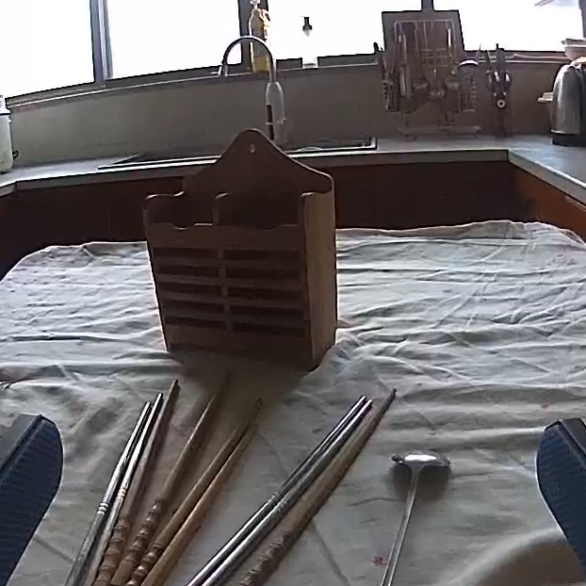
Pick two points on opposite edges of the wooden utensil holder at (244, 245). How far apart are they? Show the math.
Real size ≈ 18.9 cm
Opposite edges: (238, 137), (242, 354)
Apparent size = √((242 - 238)² + (354 - 137)²) = 217 px
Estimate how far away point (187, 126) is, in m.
2.109
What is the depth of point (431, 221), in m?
1.487
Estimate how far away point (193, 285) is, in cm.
48.1
